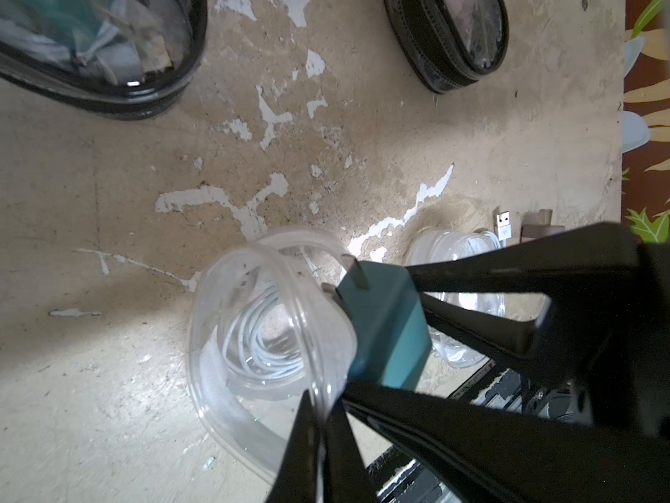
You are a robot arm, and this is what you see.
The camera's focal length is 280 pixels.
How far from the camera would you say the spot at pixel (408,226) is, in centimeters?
I'd estimate 23.0 cm.
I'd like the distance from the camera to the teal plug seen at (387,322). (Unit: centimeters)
Looks like 9.5 cm.
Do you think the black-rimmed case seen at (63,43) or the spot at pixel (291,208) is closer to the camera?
Closer: the black-rimmed case seen at (63,43)
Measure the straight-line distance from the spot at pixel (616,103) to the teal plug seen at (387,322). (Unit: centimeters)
Approximately 56.9 cm.
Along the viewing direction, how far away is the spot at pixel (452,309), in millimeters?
Depth: 126 mm.
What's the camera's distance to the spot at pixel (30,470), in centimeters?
Estimated at 11.8 cm.
